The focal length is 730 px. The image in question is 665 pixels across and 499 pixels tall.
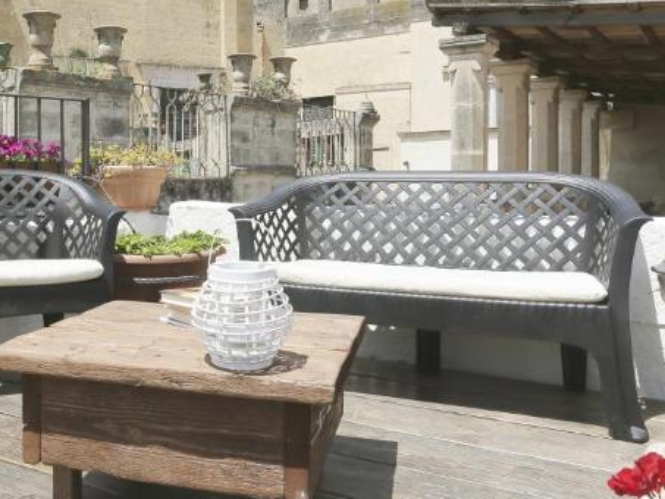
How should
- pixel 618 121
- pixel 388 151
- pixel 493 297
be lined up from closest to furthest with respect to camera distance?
pixel 493 297
pixel 618 121
pixel 388 151

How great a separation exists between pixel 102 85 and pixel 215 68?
1823 cm

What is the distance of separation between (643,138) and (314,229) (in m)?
12.9

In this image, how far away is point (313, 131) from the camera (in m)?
13.6

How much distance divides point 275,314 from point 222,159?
7.98 meters

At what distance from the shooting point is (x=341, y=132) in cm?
1367

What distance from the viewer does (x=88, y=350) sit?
77.6 inches

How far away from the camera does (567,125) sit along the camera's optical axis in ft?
40.3

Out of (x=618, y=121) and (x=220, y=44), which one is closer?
(x=618, y=121)

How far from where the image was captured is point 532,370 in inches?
146

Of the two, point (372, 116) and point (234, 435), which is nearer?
point (234, 435)

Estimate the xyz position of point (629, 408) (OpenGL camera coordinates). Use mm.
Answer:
(1006, -549, -2935)

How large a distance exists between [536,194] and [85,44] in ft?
67.4

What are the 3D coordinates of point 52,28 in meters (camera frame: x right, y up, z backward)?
(-2.79, 2.22, -6.76)

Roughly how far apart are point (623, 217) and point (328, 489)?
1.54 metres

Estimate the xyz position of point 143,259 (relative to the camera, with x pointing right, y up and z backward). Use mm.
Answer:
(-911, -49, -3411)

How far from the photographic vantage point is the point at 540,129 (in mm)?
10416

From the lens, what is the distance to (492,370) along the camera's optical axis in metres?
3.75

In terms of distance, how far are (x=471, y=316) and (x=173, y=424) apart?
57.4 inches

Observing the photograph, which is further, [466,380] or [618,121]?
[618,121]

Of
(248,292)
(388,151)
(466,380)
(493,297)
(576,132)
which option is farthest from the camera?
(388,151)

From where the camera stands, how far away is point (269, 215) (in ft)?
11.8

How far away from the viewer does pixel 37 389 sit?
6.52ft
